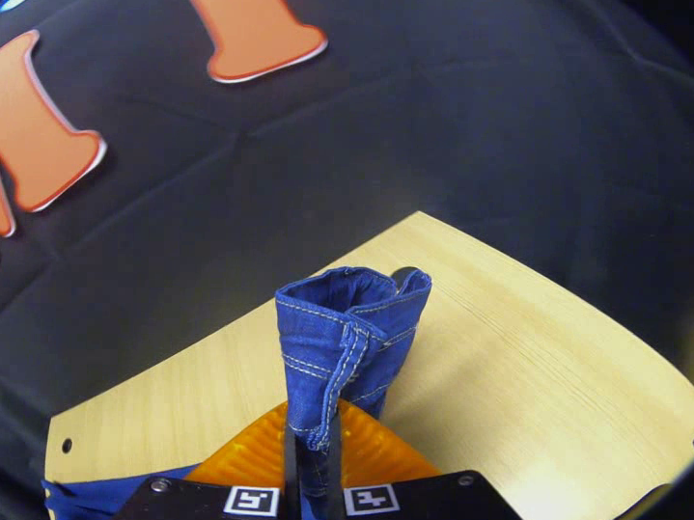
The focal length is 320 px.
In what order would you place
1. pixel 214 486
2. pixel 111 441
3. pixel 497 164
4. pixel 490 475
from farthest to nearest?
pixel 497 164 → pixel 111 441 → pixel 490 475 → pixel 214 486

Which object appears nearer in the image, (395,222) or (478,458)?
(478,458)

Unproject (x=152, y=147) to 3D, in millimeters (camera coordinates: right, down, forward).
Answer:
(-247, -174, 325)

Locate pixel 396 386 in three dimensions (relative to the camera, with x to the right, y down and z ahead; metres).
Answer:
(0.064, 0.173, 0.349)

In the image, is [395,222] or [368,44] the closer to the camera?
[368,44]

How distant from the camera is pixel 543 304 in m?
0.37

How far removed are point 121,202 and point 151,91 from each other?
0.591 ft

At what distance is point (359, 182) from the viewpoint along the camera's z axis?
20.75 inches

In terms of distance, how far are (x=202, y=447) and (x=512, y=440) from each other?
0.40m

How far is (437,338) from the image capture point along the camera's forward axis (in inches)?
15.42

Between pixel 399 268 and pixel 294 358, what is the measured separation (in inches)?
17.28

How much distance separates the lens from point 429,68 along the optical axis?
439 mm

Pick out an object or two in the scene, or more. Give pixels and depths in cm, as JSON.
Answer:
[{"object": "waistband", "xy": [347, 332], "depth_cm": 11.3}, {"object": "table", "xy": [535, 370], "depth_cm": 29.6}]

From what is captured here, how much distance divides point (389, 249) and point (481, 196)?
10.30 inches

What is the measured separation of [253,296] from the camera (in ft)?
1.83

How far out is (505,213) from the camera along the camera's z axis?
645 mm

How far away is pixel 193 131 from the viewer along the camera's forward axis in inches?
13.46

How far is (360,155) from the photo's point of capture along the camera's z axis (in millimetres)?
493
